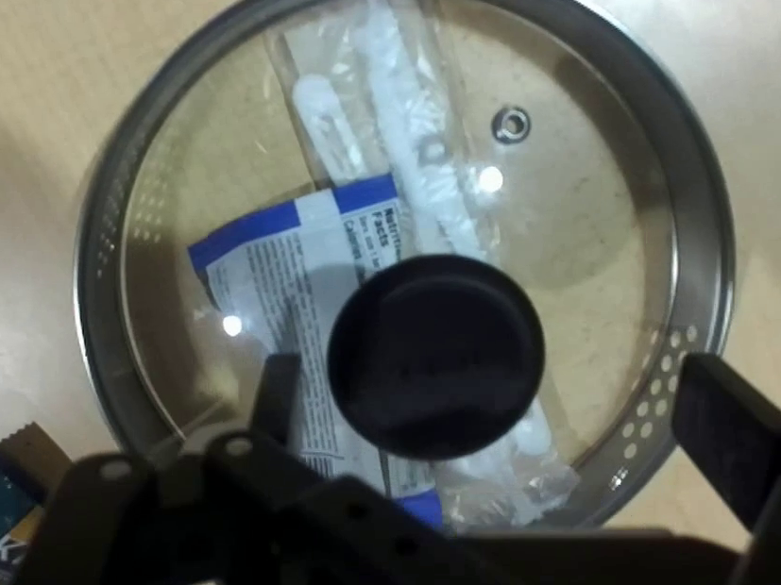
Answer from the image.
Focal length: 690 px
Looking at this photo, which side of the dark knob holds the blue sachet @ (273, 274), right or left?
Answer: left
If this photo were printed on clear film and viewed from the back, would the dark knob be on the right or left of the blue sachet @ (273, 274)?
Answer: left
